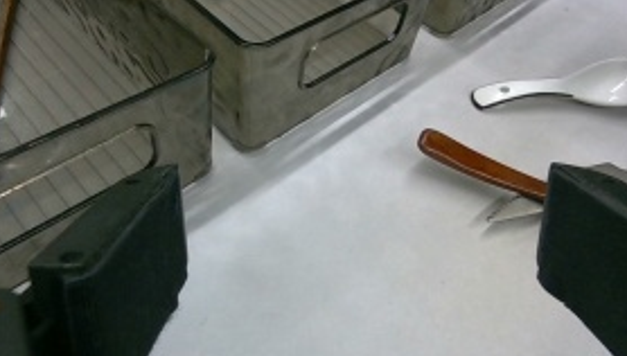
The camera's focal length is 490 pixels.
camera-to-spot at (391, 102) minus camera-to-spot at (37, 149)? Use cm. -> 14.5
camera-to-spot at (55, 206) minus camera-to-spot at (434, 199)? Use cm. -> -3.6
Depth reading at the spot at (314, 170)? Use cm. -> 27.2
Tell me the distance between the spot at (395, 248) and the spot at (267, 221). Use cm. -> 6.7
